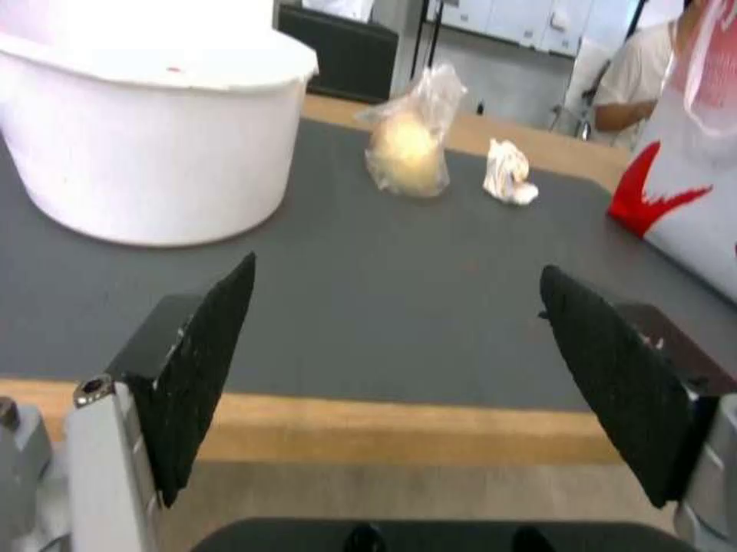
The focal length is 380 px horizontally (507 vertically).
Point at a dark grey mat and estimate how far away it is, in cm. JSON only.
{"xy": [369, 307], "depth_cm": 25.2}
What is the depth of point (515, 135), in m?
0.75
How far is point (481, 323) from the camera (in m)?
0.27
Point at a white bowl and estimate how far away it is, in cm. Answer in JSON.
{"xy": [153, 152], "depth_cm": 20.7}
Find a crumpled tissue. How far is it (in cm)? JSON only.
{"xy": [506, 172], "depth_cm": 44.2}
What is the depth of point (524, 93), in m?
3.39
